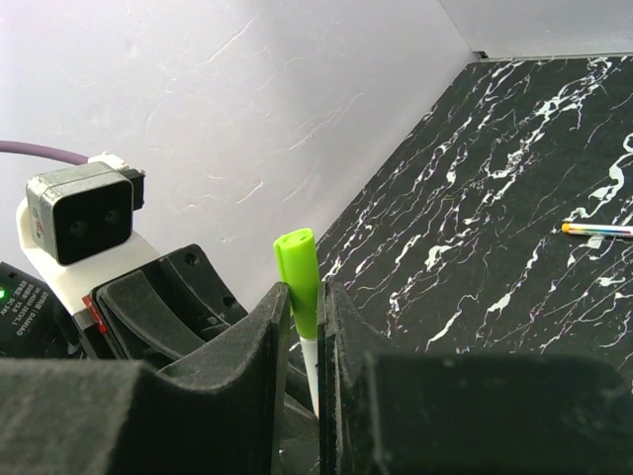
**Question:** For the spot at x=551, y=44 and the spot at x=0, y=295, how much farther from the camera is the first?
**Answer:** About 39.0 centimetres.

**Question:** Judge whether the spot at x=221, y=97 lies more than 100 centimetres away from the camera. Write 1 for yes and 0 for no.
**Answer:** 0

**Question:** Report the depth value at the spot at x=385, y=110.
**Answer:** About 78.4 centimetres.

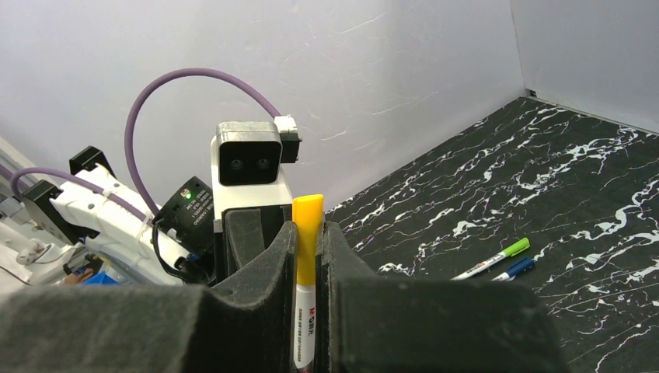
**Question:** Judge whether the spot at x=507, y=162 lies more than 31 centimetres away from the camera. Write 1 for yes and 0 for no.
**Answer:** 1

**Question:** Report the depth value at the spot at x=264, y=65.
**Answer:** About 66.3 centimetres.

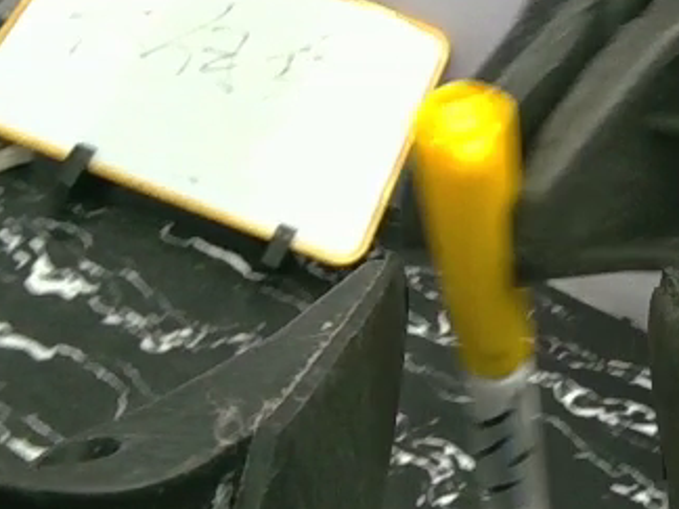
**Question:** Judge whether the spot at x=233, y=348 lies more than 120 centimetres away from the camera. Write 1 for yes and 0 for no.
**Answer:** 0

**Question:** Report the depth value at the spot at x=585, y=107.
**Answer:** About 12.3 centimetres.

